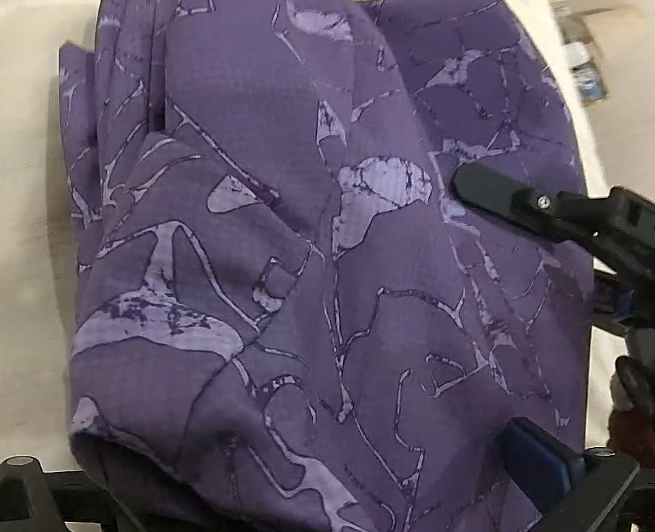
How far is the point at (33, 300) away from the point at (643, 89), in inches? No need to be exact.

78 in.

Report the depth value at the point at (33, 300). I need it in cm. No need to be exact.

14 cm.

